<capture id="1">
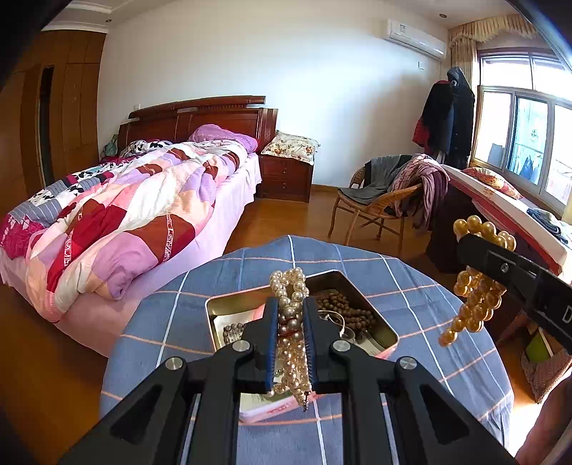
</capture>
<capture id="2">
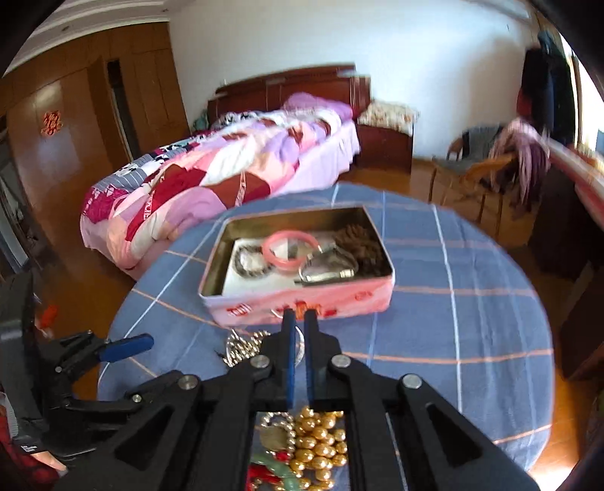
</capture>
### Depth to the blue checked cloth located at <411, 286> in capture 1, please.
0.354m

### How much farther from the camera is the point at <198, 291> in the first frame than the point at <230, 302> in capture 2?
0.091m

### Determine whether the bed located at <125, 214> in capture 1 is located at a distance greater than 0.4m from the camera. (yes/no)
Yes

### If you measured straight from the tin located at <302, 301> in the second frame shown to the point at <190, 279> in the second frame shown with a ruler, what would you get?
0.175m

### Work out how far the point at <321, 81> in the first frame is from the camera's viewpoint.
1.857m

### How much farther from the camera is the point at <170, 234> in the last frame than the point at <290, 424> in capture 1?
0.465m

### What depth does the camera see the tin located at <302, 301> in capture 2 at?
0.214m

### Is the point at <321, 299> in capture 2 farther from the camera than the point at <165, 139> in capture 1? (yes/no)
No

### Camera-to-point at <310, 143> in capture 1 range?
2.038m

